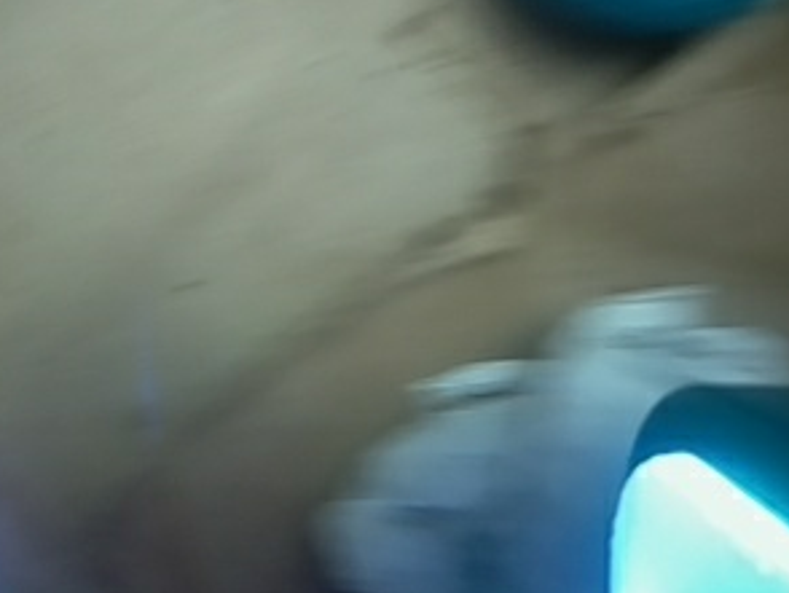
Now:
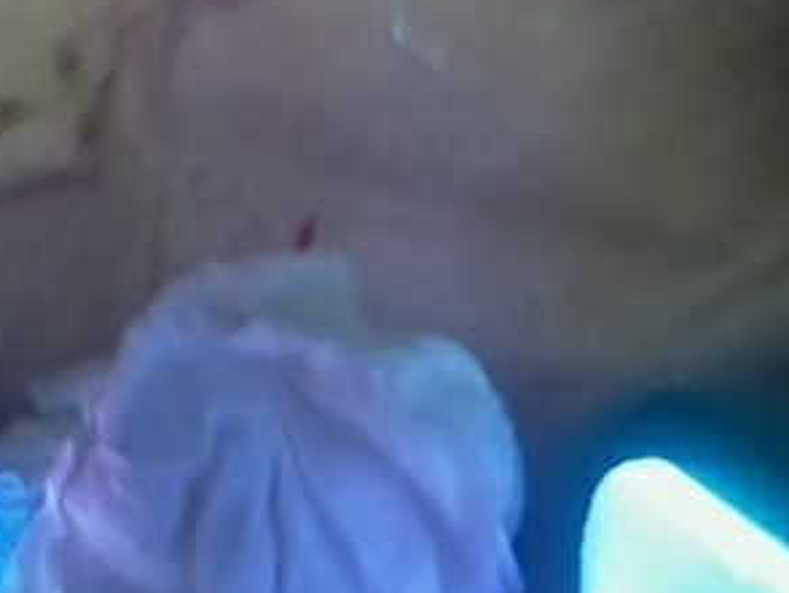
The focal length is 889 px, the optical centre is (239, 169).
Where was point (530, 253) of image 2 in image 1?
[764, 297]
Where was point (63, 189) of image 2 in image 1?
[490, 262]
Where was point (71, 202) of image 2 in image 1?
[494, 270]
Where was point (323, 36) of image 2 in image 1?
[656, 171]
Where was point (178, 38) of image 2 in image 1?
[573, 173]
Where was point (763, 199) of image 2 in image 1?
out of view
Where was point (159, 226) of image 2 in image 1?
[545, 285]
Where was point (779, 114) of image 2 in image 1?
out of view
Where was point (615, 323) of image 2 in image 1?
out of view
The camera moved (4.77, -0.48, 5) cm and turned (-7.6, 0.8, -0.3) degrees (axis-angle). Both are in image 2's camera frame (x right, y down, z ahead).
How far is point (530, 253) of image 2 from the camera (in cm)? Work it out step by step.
Match in image 1: (764, 297)
Lens distortion: too large to triangulate
Depth ≈ 7.4 cm
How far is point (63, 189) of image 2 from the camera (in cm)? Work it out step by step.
Match in image 1: (490, 262)
Lens distortion: small
Corrected for the turn = (490, 262) rotated by (7.6, -0.8, 0.3) degrees = (475, 145)
Parallax in x = 475 - 63 = 412 px
Pixels from centre = 475 - 239 = 236 px
Depth = (focal length * move right - pixels from centre * move ahead) / parallax = (889 * 4.77 - 236 * 5) / 412 = (4240.53 - 1180) / 412 = 3060.53 / 412 = 7.4 cm
